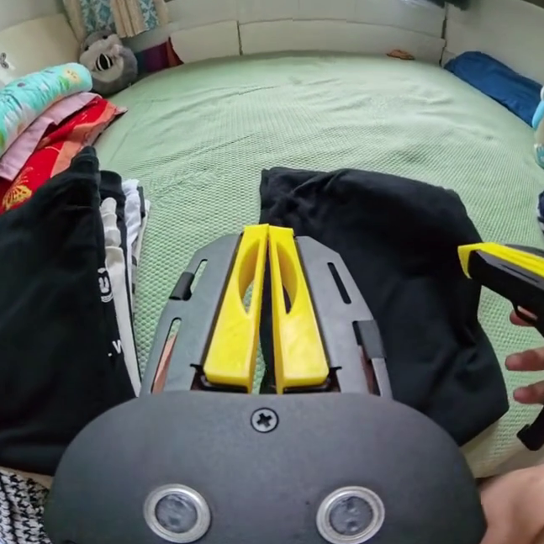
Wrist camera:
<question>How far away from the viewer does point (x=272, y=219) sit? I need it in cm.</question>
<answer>37.9 centimeters</answer>
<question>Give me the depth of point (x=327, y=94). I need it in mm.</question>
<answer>740 millimeters</answer>
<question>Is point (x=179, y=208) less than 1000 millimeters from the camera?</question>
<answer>Yep</answer>
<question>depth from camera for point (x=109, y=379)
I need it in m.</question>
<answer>0.218 meters</answer>
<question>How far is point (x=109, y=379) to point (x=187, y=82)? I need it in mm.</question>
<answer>1366 millimeters</answer>
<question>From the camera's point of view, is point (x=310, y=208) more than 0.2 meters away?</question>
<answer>Yep</answer>
